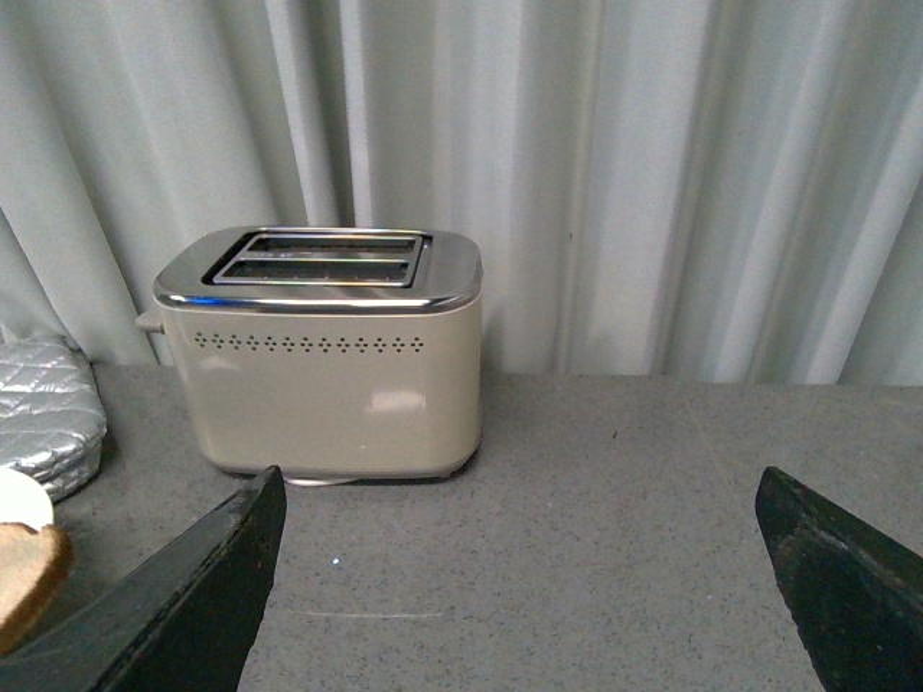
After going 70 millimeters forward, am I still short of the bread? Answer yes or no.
Yes
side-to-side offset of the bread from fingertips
267 millimeters to the left
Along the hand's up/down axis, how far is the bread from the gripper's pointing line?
212 millimeters down
